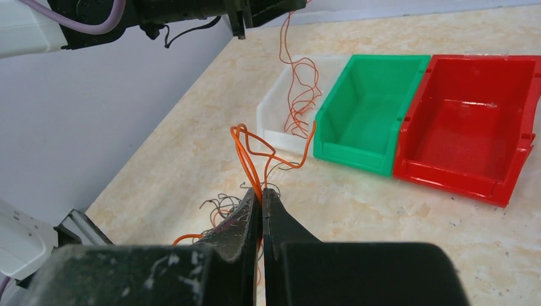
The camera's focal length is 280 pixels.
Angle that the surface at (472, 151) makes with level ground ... 1°
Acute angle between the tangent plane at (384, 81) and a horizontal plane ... 90°
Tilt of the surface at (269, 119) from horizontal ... 87°
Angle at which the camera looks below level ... 45°
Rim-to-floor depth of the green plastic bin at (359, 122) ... 0.08 m
